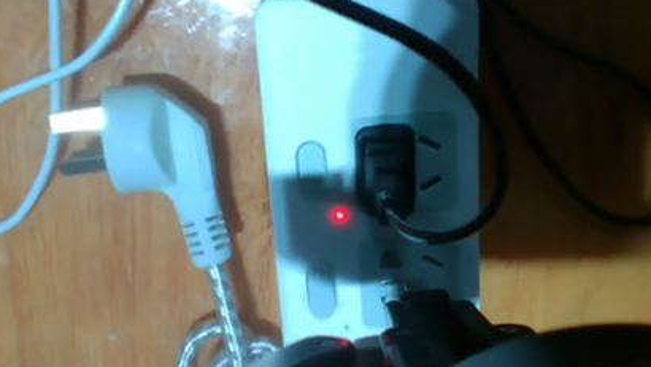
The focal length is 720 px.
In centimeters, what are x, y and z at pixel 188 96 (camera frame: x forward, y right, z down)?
(25.8, -5.0, -3.2)

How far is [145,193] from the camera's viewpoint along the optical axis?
0.884 ft

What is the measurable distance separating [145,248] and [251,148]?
0.190 feet

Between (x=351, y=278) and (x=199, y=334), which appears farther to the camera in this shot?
(x=199, y=334)

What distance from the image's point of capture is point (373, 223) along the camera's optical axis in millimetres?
240

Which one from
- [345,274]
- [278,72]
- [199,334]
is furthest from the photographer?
[199,334]

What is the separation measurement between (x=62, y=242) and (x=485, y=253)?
6.39 inches

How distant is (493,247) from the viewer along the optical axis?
27.7cm

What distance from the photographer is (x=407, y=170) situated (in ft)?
0.734

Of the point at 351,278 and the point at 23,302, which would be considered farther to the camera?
the point at 23,302

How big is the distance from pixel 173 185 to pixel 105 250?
0.056 m

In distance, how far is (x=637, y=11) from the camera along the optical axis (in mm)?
250

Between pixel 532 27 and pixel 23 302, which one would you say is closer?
pixel 532 27

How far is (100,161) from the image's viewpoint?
23.8 cm

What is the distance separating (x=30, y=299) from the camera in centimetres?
28.2

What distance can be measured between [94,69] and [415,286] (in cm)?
13.7

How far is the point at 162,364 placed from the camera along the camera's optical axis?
0.292m

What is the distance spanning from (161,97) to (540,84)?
0.133m

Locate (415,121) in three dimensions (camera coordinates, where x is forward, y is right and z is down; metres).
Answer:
(0.230, 0.029, -0.020)

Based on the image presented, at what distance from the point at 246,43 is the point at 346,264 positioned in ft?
0.279

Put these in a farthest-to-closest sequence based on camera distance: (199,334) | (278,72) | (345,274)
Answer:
(199,334) > (345,274) > (278,72)

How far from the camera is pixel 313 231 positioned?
0.792 feet

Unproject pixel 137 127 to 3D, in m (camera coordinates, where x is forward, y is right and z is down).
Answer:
(0.228, -0.060, -0.018)
